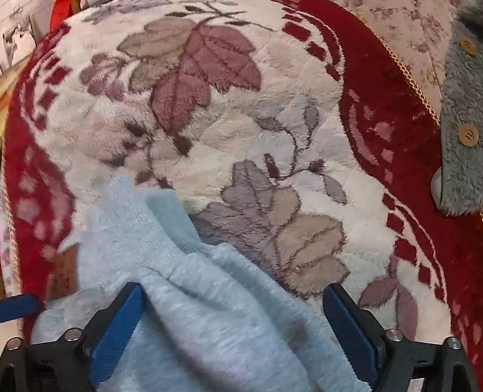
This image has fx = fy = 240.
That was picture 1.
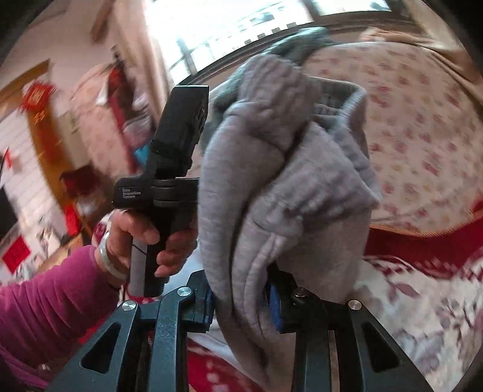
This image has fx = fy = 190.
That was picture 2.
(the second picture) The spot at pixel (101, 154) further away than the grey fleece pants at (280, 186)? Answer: Yes
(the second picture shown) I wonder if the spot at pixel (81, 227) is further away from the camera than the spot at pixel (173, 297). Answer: Yes
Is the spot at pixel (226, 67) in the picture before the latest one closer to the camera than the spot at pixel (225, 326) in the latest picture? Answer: No
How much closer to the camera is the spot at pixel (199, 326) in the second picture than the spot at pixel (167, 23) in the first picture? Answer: 13.7 centimeters
